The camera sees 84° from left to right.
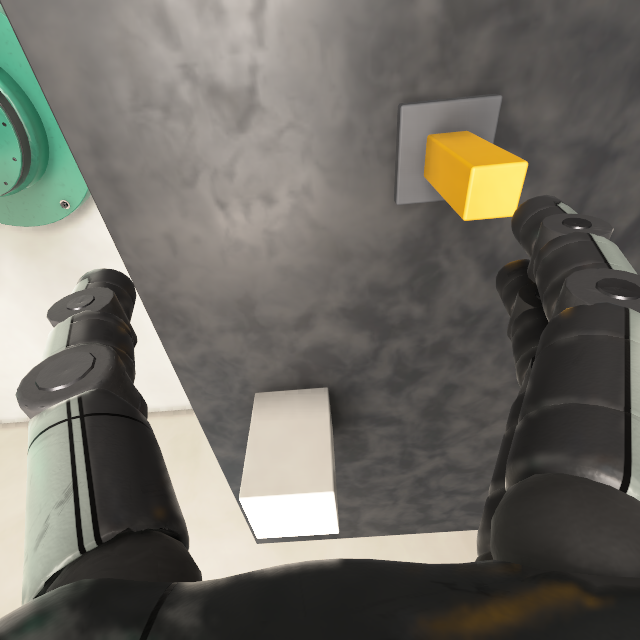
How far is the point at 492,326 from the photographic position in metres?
0.380

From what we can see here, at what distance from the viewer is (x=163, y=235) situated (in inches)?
12.12

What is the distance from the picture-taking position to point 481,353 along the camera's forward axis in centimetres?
40.3

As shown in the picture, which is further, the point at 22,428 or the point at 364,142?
the point at 22,428

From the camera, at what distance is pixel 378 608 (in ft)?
0.099

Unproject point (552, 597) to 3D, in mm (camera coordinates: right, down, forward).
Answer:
(20, 24, 31)

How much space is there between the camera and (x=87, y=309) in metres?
0.102

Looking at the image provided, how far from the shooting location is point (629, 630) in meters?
0.027

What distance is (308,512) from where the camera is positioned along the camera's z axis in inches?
13.75

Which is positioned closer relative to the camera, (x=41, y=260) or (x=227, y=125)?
(x=227, y=125)

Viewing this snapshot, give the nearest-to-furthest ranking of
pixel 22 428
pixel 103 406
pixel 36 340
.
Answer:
pixel 103 406 < pixel 36 340 < pixel 22 428

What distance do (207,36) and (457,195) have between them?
0.189 metres

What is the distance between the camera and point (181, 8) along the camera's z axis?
0.718 ft

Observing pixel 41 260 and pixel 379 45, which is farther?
pixel 41 260

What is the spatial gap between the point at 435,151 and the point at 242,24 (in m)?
0.147

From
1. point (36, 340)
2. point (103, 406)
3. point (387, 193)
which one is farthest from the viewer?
point (36, 340)

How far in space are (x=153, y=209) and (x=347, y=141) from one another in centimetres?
16.7

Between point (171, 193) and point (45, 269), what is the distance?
3.882 feet

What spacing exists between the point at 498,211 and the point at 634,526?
0.195m

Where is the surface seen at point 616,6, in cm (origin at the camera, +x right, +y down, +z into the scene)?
(18.7, -19.8, 22.3)

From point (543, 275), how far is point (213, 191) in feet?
0.857

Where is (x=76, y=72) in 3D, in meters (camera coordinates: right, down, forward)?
(-0.163, -0.166, 0.237)

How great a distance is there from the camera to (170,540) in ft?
0.177
